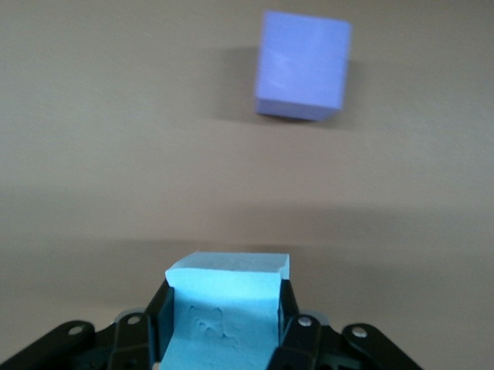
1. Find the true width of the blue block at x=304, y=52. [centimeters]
6.1cm
